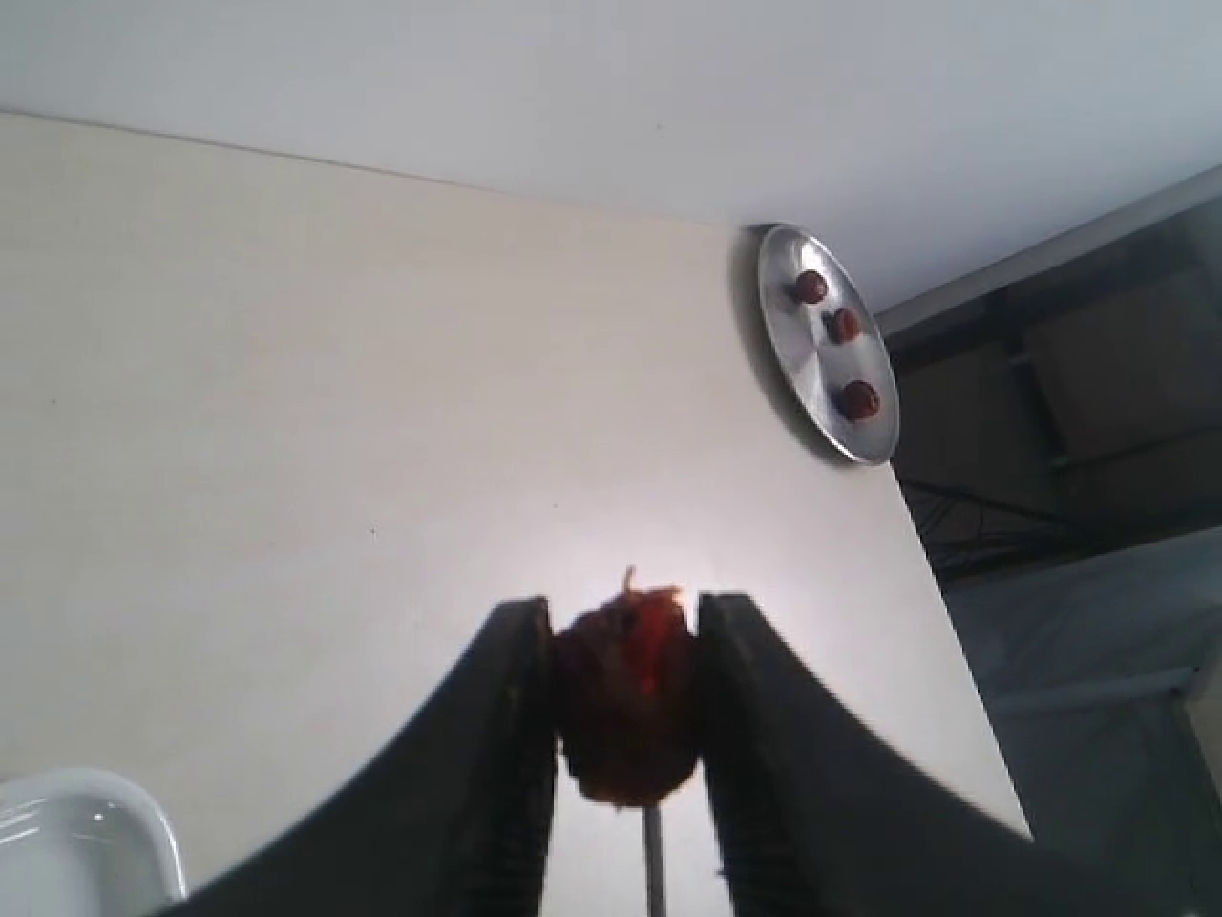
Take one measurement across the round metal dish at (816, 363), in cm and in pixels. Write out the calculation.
True size ≈ 20.3 cm
Opposite edges: (770, 229), (885, 459)
Size in the image = √((885 - 770)² + (459 - 229)²) = 257 px
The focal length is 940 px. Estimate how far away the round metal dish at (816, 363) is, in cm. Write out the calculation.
Depth = focal length × true size / size in the image = 940 × 20.3 / 257 = 74.2 cm
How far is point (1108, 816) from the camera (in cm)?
182.7
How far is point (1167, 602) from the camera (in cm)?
189.3
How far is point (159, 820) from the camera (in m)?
0.27
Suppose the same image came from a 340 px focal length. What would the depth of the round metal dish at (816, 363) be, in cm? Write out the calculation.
Depth = focal length × true size / size in the image = 340 × 20.3 / 257 = 26.9 cm
